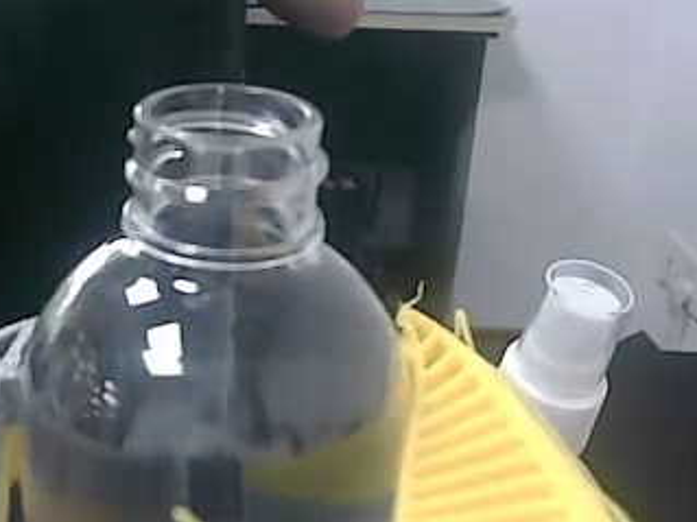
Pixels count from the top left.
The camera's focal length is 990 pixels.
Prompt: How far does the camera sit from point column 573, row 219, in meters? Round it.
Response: roughly 1.9 meters

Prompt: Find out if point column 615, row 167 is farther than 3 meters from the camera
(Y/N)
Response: N

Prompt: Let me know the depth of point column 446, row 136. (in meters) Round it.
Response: roughly 1.8 meters

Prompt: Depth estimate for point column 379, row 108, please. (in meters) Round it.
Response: roughly 1.8 meters

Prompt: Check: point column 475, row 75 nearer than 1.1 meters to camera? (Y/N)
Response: N

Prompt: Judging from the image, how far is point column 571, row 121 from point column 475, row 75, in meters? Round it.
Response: roughly 0.2 meters

